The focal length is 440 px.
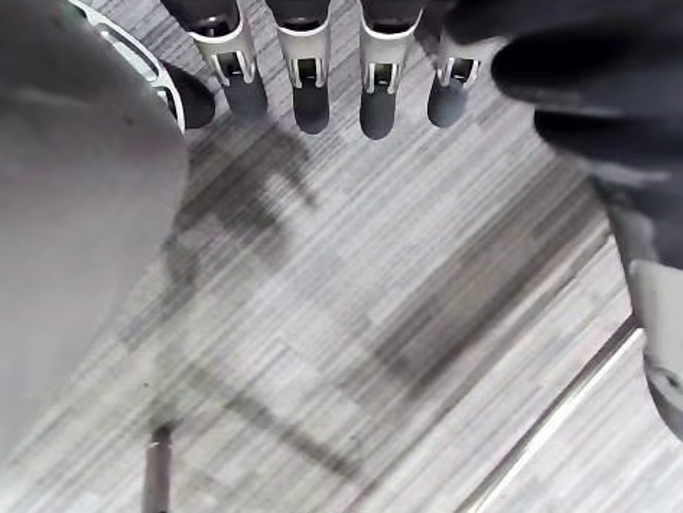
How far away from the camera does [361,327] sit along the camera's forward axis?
69.5cm

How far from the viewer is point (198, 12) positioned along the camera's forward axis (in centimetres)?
9.5

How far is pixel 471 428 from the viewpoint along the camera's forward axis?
81.8cm

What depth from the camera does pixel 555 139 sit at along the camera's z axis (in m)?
0.074

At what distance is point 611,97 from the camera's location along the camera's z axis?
0.058 m

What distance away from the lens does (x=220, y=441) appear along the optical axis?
68.8cm

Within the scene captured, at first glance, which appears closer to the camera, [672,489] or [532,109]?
[532,109]

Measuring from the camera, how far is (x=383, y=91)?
0.153 meters

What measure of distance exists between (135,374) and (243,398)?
0.502 ft

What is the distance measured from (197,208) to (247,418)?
32.8cm

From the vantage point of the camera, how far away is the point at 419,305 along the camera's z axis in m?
0.711

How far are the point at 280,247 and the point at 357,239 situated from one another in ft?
0.369

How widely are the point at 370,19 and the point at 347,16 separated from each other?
513 mm

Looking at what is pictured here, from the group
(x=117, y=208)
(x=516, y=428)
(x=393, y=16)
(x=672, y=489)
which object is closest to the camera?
(x=393, y=16)

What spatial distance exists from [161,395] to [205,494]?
188mm

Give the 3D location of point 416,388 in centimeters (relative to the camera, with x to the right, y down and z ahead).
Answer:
(12.8, 22.2, 75.7)

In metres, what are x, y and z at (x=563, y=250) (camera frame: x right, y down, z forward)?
(0.388, -0.010, 0.756)

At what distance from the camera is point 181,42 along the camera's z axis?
0.518m

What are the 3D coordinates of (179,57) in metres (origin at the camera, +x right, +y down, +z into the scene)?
(-0.191, -0.236, 0.522)

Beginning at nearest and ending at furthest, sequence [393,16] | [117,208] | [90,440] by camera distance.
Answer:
[393,16]
[117,208]
[90,440]

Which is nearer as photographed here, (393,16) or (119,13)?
(393,16)

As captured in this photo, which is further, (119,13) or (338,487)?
(338,487)

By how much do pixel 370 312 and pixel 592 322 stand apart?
1.478 feet
